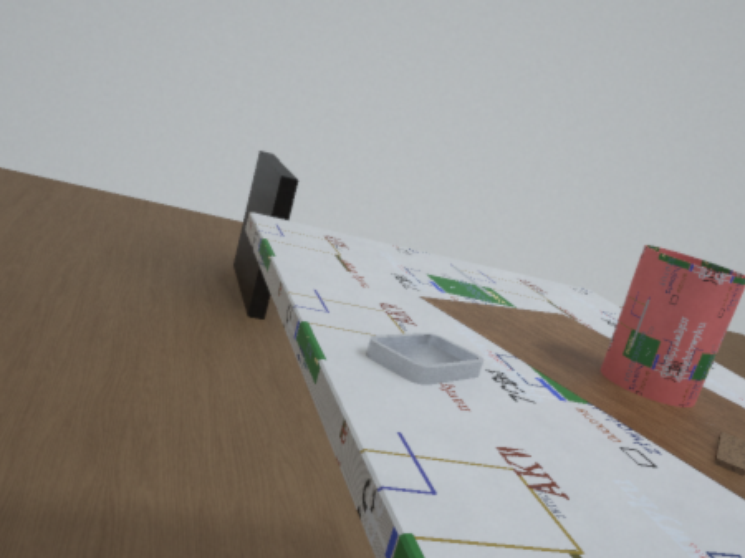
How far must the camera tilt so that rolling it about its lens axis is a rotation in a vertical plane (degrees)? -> 12°
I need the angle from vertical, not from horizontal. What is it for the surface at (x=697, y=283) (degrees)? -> 1°
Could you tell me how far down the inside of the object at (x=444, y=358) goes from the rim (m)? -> 0.01m
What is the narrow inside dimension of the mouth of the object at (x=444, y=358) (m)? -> 0.05m
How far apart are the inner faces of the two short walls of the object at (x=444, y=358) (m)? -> 0.08m
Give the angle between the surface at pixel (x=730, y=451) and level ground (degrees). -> 0°
